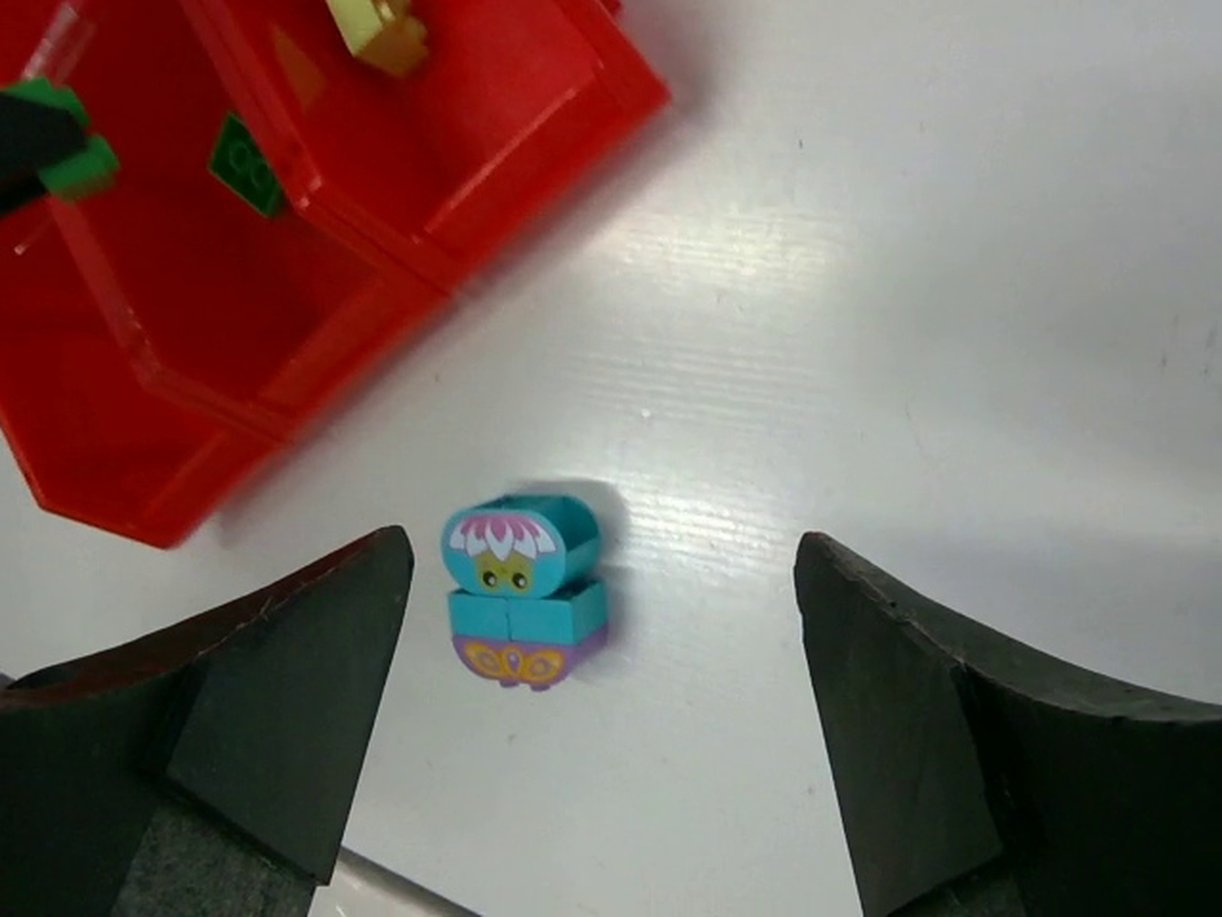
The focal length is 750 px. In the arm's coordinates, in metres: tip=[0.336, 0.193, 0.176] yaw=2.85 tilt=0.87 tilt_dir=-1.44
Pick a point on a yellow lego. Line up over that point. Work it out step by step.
Yellow lego: pixel (379, 29)
Going straight down, the gripper lands at: (795, 464)
Gap right in the picture ≈ -0.163 m
Gap up in the picture ≈ 0.174 m
Picture right, in the arm's axes = (cos(yaw), sin(yaw)) = (cos(2.85), sin(2.85)) = (-0.958, 0.287)
Picture up, in the arm's axes = (-sin(yaw), cos(yaw)) = (-0.287, -0.958)
Move = gap right × picture right + gap up × picture up = -0.163 × (-0.958, 0.287) + 0.174 × (-0.287, -0.958) = (0.106, -0.213) m
Goal = tip + move = (0.336, 0.193) + (0.106, -0.213) = (0.442, -0.020) m
Distance to move = √(0.106² + (-0.213)²) = 0.238 m
Already lined up (within 0.02 m)? 0.238 ≥ 0.02, so no
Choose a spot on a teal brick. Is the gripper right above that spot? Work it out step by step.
Teal brick: pixel (562, 619)
Going straight down, the gripper lands at: (795, 464)
Gap right in the picture ≈ -0.086 m
Gap up in the picture ≈ -0.067 m
Picture right, in the arm's axes = (cos(yaw), sin(yaw)) = (cos(2.85), sin(2.85)) = (-0.958, 0.287)
Picture up, in the arm's axes = (-sin(yaw), cos(yaw)) = (-0.287, -0.958)
Move = gap right × picture right + gap up × picture up = -0.086 × (-0.958, 0.287) + (-0.067) × (-0.287, -0.958) = (0.102, 0.040) m
Goal = tip + move = (0.336, 0.193) + (0.102, 0.040) = (0.438, 0.233) m
Distance to move = √(0.102² + 0.040²) = 0.110 m
Lined up (within 0.02 m)? 0.110 ≥ 0.02, so no
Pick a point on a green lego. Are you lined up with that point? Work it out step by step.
Green lego: pixel (239, 163)
Going straight down, the gripper lands at: (795, 464)
Gap right in the picture ≈ -0.262 m
Gap up in the picture ≈ 0.135 m
Picture right, in the arm's axes = (cos(yaw), sin(yaw)) = (cos(2.85), sin(2.85)) = (-0.958, 0.287)
Picture up, in the arm's axes = (-sin(yaw), cos(yaw)) = (-0.287, -0.958)
Move = gap right × picture right + gap up × picture up = -0.262 × (-0.958, 0.287) + 0.135 × (-0.287, -0.958) = (0.212, -0.205) m
Goal = tip + move = (0.336, 0.193) + (0.212, -0.205) = (0.548, -0.012) m
Distance to move = √(0.212² + (-0.205)²) = 0.295 m
Lined up (within 0.02 m)? 0.295 ≥ 0.02, so no
